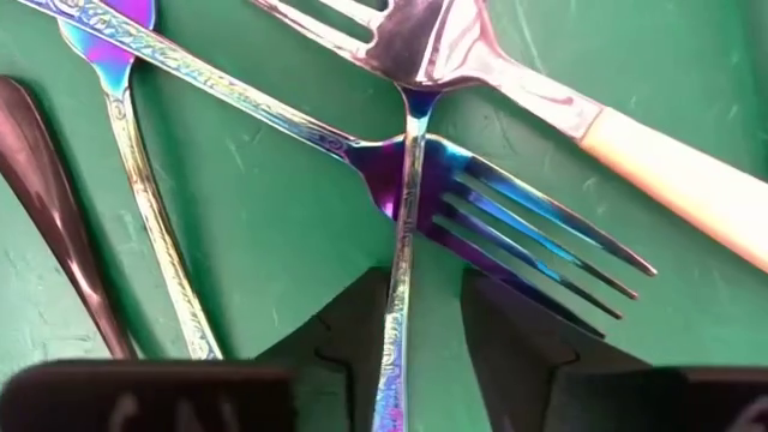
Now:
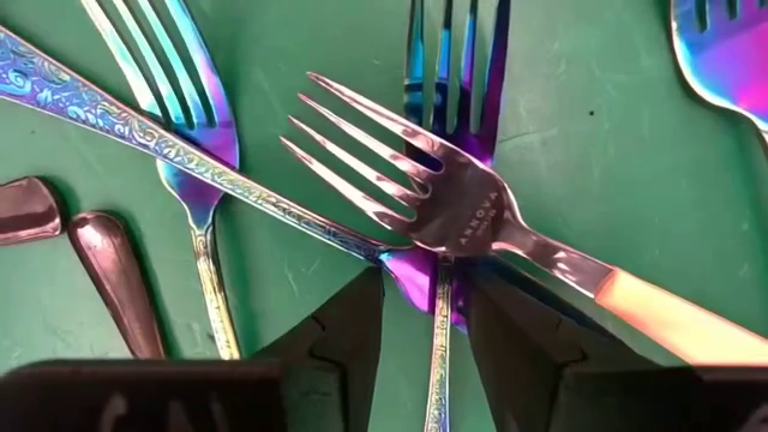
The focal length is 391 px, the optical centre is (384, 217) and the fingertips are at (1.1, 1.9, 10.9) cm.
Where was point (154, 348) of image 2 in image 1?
[80, 247]
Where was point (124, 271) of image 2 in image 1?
[30, 149]
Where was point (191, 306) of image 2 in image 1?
[119, 192]
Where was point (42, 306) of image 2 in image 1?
out of view
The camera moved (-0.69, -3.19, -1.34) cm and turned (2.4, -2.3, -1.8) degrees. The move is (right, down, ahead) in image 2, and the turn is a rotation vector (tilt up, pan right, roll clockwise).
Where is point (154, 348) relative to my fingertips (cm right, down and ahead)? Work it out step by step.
In image 1: (80, 247)
Lens distortion: small
Corrected for the turn = (80, 247) rotated by (-2.4, 2.3, 1.8) degrees = (102, 253)
Parallax in y = 253 - 348 = -95 px
Pixels from centre = 253 - 217 = 36 px
Depth = (focal length · move down - pixels from centre · move ahead) / parallax = (391 · (-3.19) - 36 · (-1.34)) / (-95) = (-1247.29 - (-48.24)) / (-95) = -1199.05 / (-95) = 12.6 cm
Right of the camera = (x - centre x) · depth / focal length = (154 - 384) · 12.6 / 391 = -7.4 cm
Down from the camera = (y - centre y) · depth / focal length = (348 - 217) · 12.6 / 391 = 4.2 cm
Offset = (right, down, depth) - fingertips = (-7.4, 4.2, 12.6) - (1.1, 1.9, 10.9) = (-8.5, 2.3, 1.7) cm
Would closing now pinch that exact spot? no
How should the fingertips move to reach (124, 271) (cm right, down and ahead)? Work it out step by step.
In image 1: (30, 149)
Lens distortion: small
Corrected for the turn = (30, 149) rotated by (-2.4, 2.3, 1.8) degrees = (62, 157)
Parallax in y = 157 - 271 = -114 px
Pixels from centre = 157 - 217 = -60 px
Depth = (focal length · move down - pixels from centre · move ahead) / parallax = (391 · (-3.19) - (-60) · (-1.34)) / (-114) = (-1247.29 - 80.4) / (-114) = -1327.69 / (-114) = 11.6 cm
Right of the camera = (x - centre x) · depth / focal length = (124 - 384) · 11.6 / 391 = -7.7 cm
Down from the camera = (y - centre y) · depth / focal length = (271 - 217) · 11.6 / 391 = 1.6 cm
Offset = (right, down, depth) - fingertips = (-7.7, 1.6, 11.6) - (1.1, 1.9, 10.9) = (-8.8, -0.3, 0.7) cm
Would closing now pinch that exact spot? no
